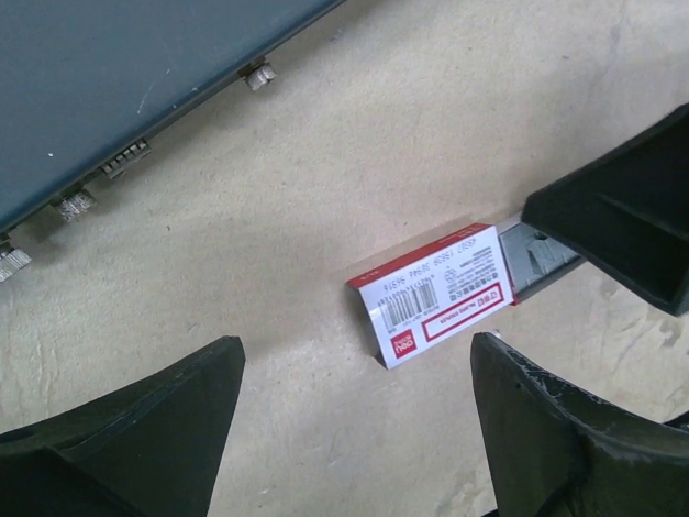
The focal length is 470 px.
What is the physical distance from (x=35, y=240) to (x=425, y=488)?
7.63 inches

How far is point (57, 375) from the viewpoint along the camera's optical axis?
16.6 centimetres

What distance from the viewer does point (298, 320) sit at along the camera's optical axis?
192 millimetres

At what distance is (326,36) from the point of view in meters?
0.18

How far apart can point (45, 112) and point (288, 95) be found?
0.276ft

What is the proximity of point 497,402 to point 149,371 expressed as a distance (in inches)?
4.90

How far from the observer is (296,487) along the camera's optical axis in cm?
20.2

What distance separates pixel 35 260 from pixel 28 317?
0.74 inches

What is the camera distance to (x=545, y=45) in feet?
0.71

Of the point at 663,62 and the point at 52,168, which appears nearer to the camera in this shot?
the point at 52,168

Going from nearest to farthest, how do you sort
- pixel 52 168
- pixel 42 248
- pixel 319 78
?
pixel 52 168
pixel 42 248
pixel 319 78

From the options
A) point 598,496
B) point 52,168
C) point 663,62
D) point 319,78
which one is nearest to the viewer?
point 598,496

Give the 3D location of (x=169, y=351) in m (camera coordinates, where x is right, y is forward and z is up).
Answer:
(-0.063, 0.177, -0.034)

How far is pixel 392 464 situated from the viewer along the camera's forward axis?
0.22 meters

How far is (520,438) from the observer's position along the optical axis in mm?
95

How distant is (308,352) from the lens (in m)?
0.20

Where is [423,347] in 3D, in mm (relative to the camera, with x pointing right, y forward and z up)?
(34, 197, -37)

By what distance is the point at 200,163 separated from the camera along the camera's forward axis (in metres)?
0.17

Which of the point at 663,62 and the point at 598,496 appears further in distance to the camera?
the point at 663,62

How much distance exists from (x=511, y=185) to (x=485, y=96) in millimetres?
43

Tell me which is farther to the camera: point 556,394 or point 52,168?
point 52,168

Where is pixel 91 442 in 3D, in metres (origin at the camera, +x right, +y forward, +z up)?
(-0.038, 0.073, -0.028)

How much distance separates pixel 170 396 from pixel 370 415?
0.418 feet
